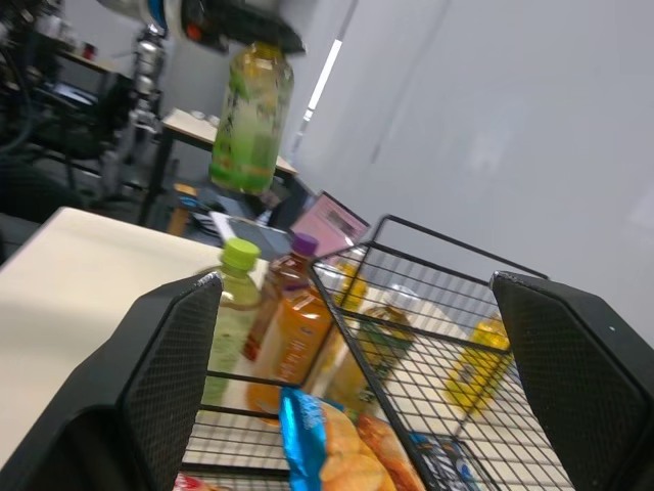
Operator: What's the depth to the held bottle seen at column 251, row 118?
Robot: 342 mm
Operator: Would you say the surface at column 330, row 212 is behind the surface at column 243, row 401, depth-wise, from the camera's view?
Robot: yes
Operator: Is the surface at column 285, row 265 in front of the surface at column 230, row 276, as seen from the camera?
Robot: no
